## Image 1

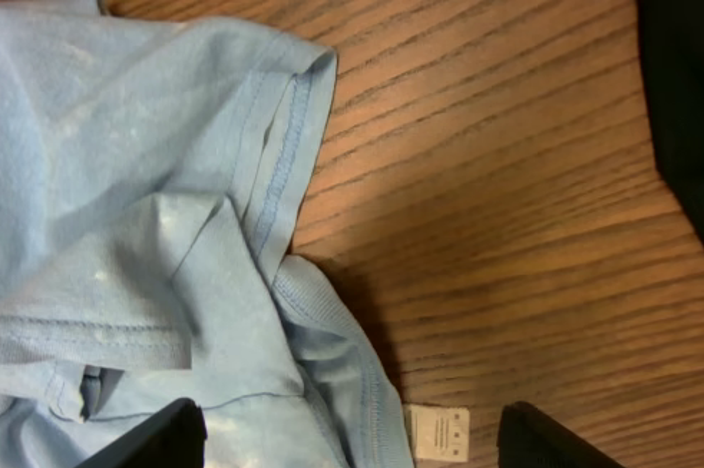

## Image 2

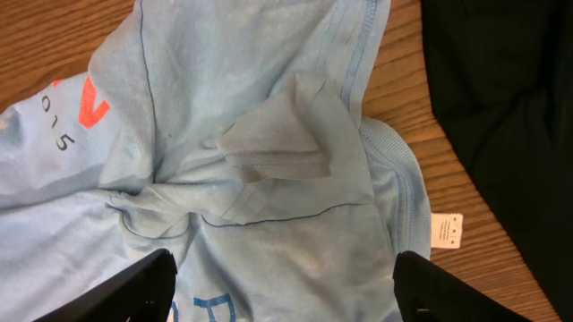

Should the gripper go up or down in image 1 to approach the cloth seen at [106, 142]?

Up

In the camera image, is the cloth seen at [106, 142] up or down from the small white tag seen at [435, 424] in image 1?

Up

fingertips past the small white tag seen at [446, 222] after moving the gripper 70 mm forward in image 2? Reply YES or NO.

NO

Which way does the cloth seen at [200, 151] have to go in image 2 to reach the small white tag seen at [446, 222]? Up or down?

Down

